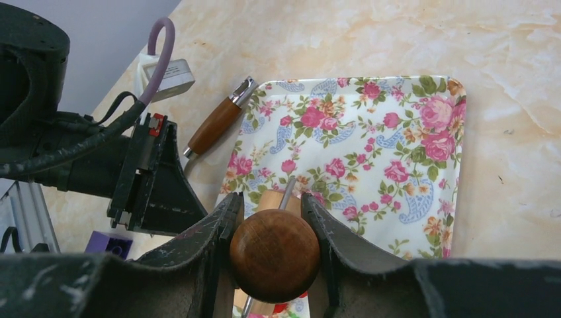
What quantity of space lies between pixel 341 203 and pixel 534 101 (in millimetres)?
168

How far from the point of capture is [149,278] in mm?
42

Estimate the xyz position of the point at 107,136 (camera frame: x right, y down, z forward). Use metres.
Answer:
(-0.112, -0.016, 0.183)

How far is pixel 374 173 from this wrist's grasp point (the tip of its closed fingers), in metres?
0.13

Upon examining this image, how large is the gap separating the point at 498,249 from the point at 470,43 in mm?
179

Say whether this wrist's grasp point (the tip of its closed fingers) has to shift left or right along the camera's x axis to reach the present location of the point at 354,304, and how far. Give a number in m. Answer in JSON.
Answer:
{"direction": "right", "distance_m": 0.018}

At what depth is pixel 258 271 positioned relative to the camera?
86 mm

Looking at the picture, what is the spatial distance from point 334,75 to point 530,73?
165 millimetres

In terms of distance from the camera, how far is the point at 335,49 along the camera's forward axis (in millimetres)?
323

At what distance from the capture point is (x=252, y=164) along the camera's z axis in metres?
0.32

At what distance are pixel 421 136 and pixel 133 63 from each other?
1.641 feet

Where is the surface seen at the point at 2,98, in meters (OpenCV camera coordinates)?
(-0.170, -0.038, 0.173)

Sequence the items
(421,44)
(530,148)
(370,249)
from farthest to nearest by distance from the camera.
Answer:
(421,44) > (530,148) > (370,249)

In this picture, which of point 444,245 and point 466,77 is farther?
point 466,77

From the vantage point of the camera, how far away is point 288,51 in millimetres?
355

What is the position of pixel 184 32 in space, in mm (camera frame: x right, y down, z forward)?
(-162, -216, 481)

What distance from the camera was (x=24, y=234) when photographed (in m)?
0.48

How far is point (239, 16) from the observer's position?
42.6 centimetres

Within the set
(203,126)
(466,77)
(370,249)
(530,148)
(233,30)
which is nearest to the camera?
(370,249)

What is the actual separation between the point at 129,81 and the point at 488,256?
1.825ft

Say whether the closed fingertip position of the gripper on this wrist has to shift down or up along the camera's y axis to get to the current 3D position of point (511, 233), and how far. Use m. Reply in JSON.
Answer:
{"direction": "down", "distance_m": 0.030}

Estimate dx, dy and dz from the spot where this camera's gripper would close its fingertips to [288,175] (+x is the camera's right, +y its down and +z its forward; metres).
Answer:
(0.012, -0.005, 0.140)

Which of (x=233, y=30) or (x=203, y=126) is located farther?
(x=233, y=30)

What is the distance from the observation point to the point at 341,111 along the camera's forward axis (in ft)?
0.94

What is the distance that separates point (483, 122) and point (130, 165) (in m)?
0.28

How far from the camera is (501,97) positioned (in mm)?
228

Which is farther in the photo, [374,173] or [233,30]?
[233,30]
